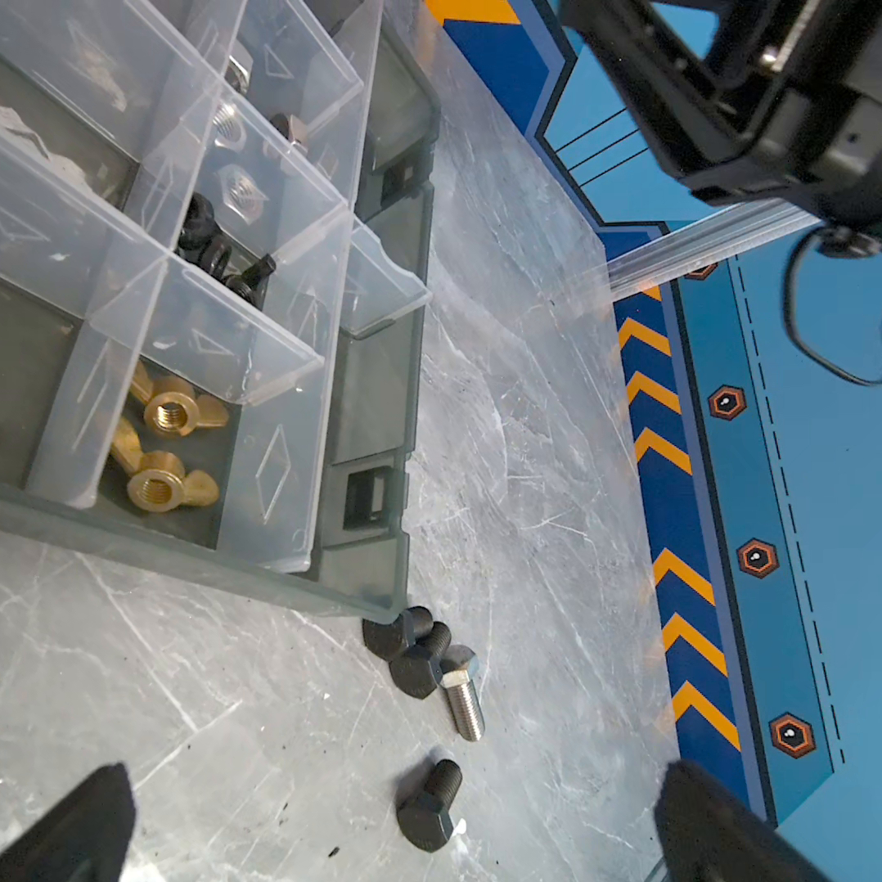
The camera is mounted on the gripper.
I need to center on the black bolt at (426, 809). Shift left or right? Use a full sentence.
To reach the black bolt at (426, 809), the hand has to go right.
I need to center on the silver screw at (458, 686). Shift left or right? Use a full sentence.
To reach the silver screw at (458, 686), the hand has to go right.
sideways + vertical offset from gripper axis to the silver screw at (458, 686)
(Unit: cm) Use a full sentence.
To line the gripper up with the silver screw at (458, 686) in its own frame, it should move 3.6 centimeters to the right and 14.9 centimeters down.
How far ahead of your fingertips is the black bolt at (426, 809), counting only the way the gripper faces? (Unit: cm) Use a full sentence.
The approach-axis offset between the TCP and the black bolt at (426, 809) is 11.0 centimeters.
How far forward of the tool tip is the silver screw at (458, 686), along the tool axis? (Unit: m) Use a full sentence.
Moving straight along its axis, the tool tip reaches the level of the silver screw at (458, 686) after 0.167 meters.
